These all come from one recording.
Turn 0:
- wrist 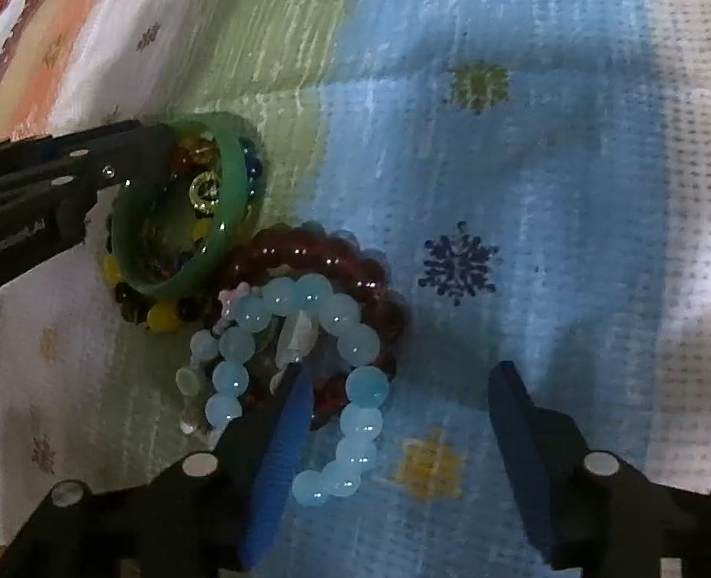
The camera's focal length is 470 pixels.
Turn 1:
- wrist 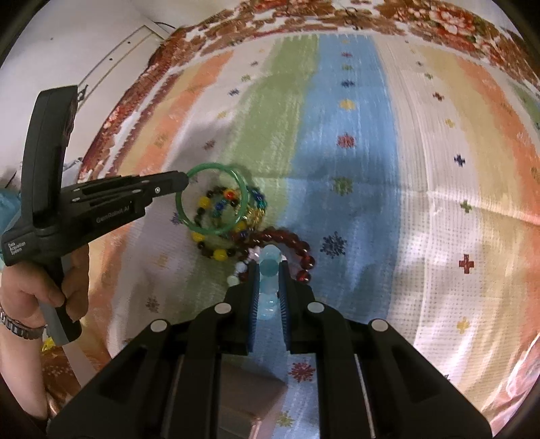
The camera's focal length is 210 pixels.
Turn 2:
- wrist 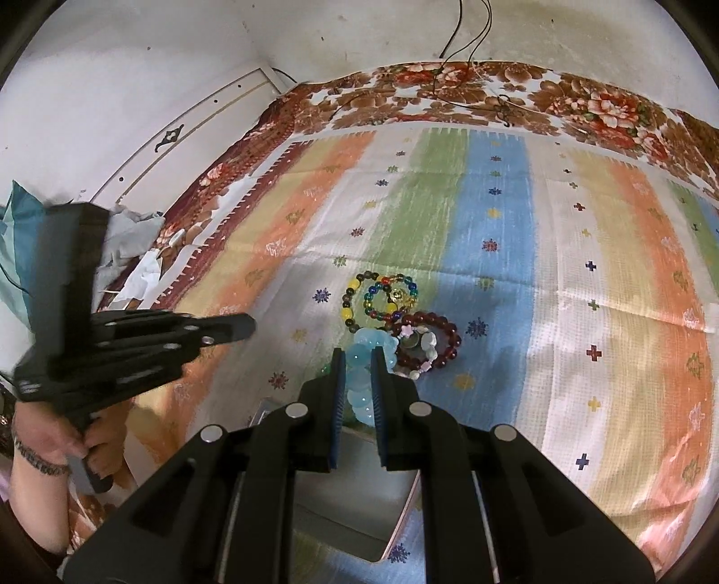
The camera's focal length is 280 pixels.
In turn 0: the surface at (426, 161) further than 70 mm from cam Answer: yep
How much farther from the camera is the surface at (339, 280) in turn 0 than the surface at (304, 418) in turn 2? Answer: 72 mm
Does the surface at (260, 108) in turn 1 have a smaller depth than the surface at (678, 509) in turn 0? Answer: nope
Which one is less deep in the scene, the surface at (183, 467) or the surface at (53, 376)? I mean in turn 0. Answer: the surface at (183, 467)
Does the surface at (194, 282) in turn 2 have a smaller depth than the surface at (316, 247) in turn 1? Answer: nope
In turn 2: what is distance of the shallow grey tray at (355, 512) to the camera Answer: approx. 191 mm
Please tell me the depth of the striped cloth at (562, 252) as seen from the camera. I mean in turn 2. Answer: approx. 281 mm
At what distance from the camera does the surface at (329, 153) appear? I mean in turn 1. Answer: approx. 211 mm
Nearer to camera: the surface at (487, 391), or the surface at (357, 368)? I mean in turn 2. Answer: the surface at (357, 368)
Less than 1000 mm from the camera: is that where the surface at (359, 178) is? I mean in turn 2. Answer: yep
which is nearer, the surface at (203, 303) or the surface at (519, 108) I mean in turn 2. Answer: the surface at (203, 303)
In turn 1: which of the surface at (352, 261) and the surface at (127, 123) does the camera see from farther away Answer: the surface at (127, 123)
